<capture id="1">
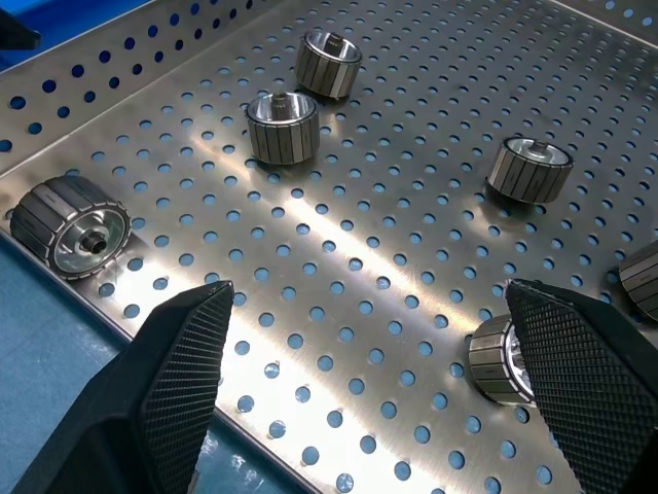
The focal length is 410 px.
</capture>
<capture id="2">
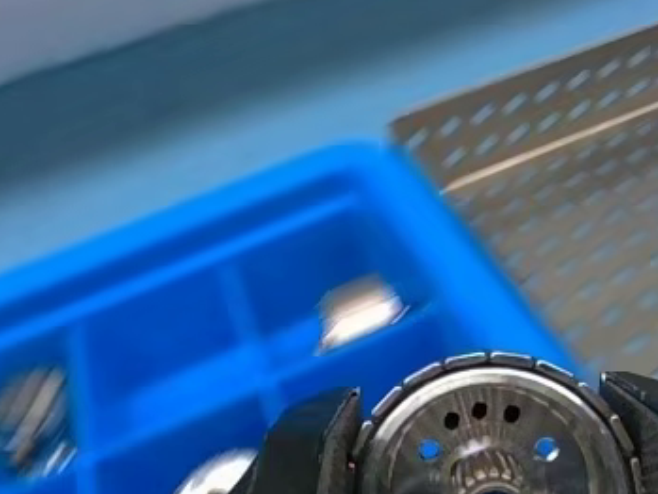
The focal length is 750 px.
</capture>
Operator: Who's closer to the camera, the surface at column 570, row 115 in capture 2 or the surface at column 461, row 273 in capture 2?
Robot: the surface at column 461, row 273 in capture 2
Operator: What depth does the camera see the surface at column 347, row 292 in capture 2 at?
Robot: about 0.241 m
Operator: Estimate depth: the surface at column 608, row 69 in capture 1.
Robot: about 0.308 m
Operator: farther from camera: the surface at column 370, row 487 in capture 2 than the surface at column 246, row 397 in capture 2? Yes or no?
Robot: no
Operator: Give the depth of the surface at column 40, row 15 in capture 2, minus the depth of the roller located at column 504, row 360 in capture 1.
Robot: 0.312 m
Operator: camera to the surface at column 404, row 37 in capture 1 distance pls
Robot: about 0.294 m
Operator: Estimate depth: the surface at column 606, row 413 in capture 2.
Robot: about 0.089 m
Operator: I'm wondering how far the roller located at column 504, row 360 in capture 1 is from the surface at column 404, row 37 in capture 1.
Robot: about 0.242 m
